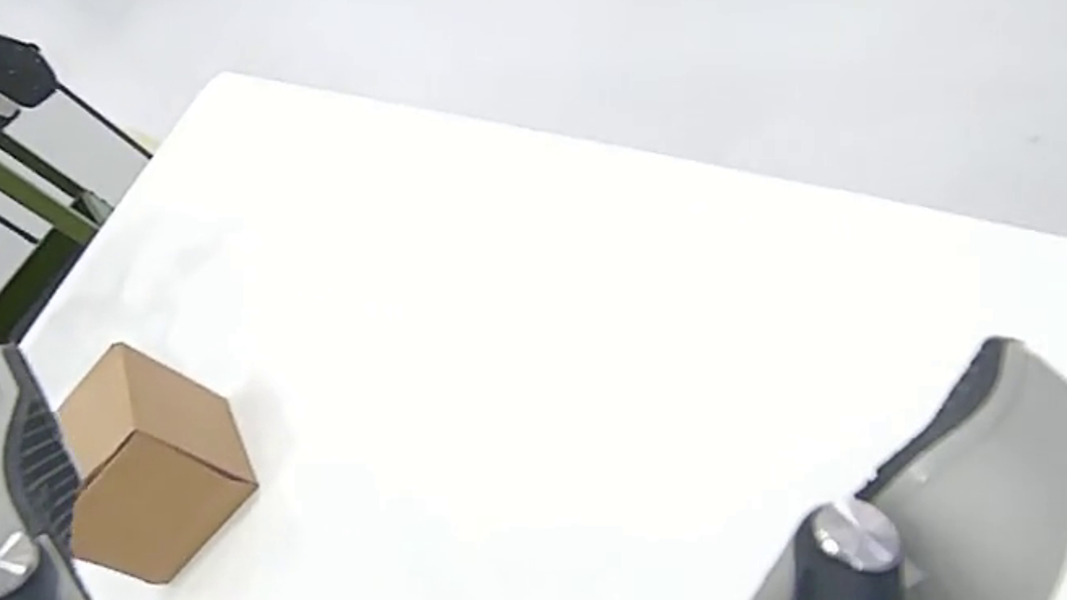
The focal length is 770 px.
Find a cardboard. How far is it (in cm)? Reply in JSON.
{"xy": [156, 443], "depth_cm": 38.4}
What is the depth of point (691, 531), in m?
0.267
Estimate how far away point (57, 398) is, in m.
0.625
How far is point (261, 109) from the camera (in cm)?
67.8
